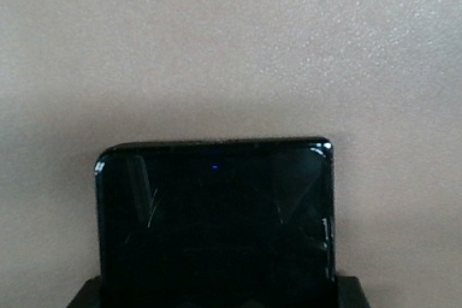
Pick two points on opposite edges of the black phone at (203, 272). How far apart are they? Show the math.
Real size ≈ 7.0 cm
Endpoints: (102, 276), (333, 268)
Size in pixels = √((333 − 102)² + (276 − 268)²) = 231 px
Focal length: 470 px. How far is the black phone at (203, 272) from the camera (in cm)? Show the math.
Distance = focal length × real size ÷ size in pixels = 470 × 7.0 ÷ 231 = 14.2 cm
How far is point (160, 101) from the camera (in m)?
0.146
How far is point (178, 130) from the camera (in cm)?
14.7
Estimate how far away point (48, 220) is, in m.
0.147
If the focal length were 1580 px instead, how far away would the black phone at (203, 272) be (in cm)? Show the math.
Distance = focal length × real size ÷ size in pixels = 1580 × 7.0 ÷ 231 = 47.9 cm
